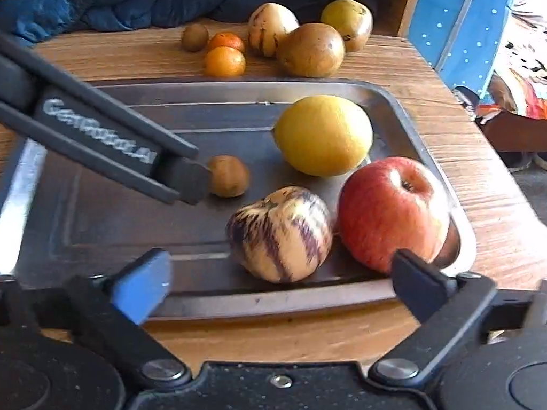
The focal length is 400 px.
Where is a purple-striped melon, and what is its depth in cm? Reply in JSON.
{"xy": [280, 237], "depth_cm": 18.6}
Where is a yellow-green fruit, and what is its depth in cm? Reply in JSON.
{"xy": [325, 135], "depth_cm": 24.5}
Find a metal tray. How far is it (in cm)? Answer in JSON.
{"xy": [57, 220], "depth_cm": 22.2}
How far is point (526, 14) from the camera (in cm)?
167.3
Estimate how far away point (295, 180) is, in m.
0.27
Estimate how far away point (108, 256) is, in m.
0.21
